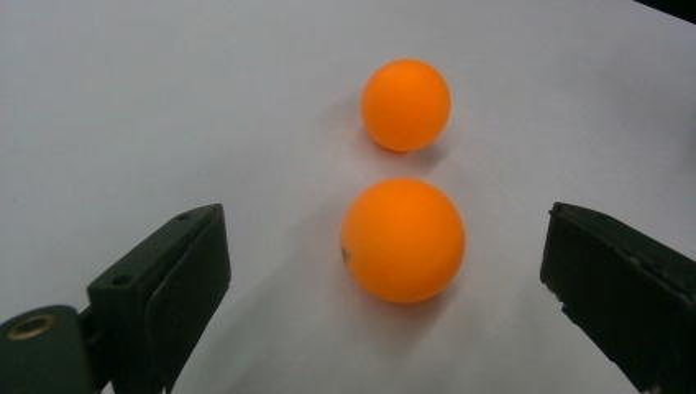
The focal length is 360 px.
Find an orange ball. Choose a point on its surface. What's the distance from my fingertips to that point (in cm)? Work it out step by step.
Where the fingertips would meet: at (378, 220), depth ≈ 11.4 cm
Orange ball: at (402, 232), depth ≈ 10.0 cm
Ahead = object depth - fingertip depth = 10.0 - 11.4 = -1.4 cm
Right of the fingertips ≈ 0.6 cm
Down from the fingertips ≈ 0.2 cm
Distance = sqrt(ahead^2 + right^2 + down^2) = sqrt((-1.4)^2 + 0.6^2 + 0.2^2) = 1.5 cm
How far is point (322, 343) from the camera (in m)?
0.114
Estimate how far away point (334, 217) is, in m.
0.144
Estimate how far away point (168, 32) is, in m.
0.205
